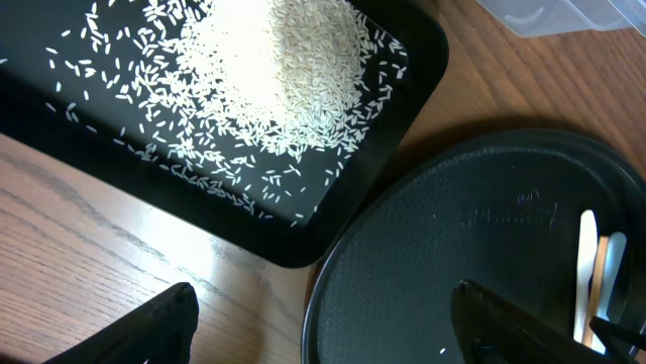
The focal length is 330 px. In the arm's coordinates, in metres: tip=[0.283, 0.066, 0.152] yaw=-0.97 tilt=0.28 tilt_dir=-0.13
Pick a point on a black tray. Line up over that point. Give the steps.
Black tray: at (34, 20)
Where the gripper would land: (283, 175)
Error right in the picture ≈ -0.148 m
Error up in the picture ≈ 0.100 m
Picture right, in the arm's axes = (cos(yaw), sin(yaw)) = (cos(-0.97), sin(-0.97)) = (0.565, -0.825)
Picture up, in the arm's axes = (-sin(yaw), cos(yaw)) = (0.825, 0.565)
Move = error right × picture right + error up × picture up = -0.148 × (0.565, -0.825) + 0.100 × (0.825, 0.565) = (-0.001, 0.179) m
Target = tip + move = (0.283, 0.066) + (-0.001, 0.179) = (0.282, 0.245) m
Length of the move = √((-0.001)² + 0.179²) = 0.179 m
Lined up to begin with (within 0.02 m)? 0.179 ≥ 0.02, so no
